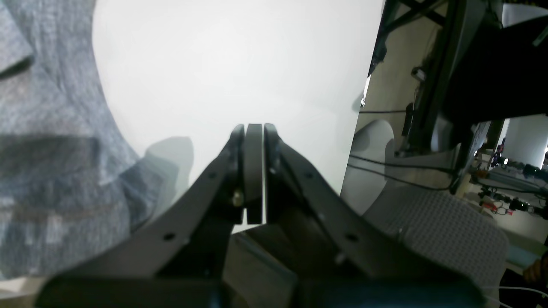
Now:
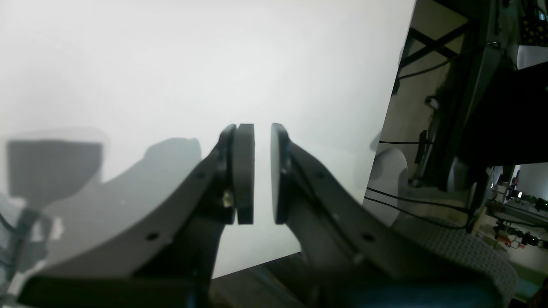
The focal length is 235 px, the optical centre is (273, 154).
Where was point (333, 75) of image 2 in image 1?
[307, 23]
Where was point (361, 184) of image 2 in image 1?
[343, 147]
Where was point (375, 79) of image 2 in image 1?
[354, 31]
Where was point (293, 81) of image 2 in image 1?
[259, 26]
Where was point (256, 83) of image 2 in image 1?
[214, 24]
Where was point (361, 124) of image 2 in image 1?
[341, 82]
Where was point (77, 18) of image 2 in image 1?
out of view
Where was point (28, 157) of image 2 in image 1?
out of view
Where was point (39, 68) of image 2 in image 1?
out of view
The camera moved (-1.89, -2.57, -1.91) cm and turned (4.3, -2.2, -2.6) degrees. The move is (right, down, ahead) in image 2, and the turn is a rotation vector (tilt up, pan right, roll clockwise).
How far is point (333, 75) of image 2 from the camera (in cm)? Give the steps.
In image 1: (307, 23)
Lens distortion: small
With the camera's turn undone = (307, 23) rotated by (-4.3, 2.2, 2.6) degrees = (320, 46)
Parallax in y = 46 - 75 = -29 px
Pixels from centre = 46 - 154 = -108 px
Depth = (focal length * move down - pixels from centre * move ahead) / parallax = (235 * (-2.57) - (-108) * (-1.91)) / (-29) = (-603.95 - 206.28) / (-29) = -810.23 / (-29) = 27.9 cm
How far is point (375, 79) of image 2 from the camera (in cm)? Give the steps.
In image 1: (354, 31)
Lens distortion: small
With the camera's turn undone = (354, 31) rotated by (-4.3, 2.2, 2.6) degrees = (366, 55)
Parallax in y = 55 - 79 = -24 px
Pixels from centre = 55 - 154 = -99 px
Depth = (focal length * move down - pixels from centre * move ahead) / parallax = (235 * (-2.57) - (-99) * (-1.91)) / (-24) = (-603.95 - 189.09) / (-24) = -793.04 / (-24) = 33.0 cm
